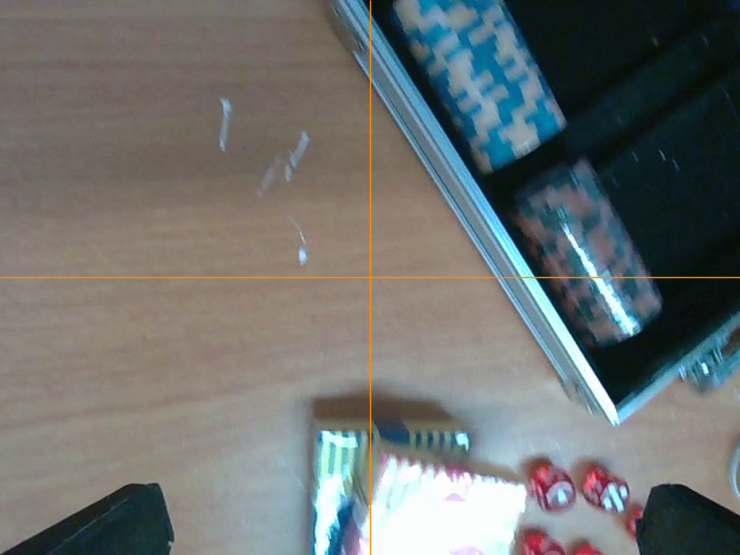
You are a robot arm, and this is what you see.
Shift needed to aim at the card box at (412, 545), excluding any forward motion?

0 cm to the right, then 9 cm down

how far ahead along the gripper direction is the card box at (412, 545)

8 cm

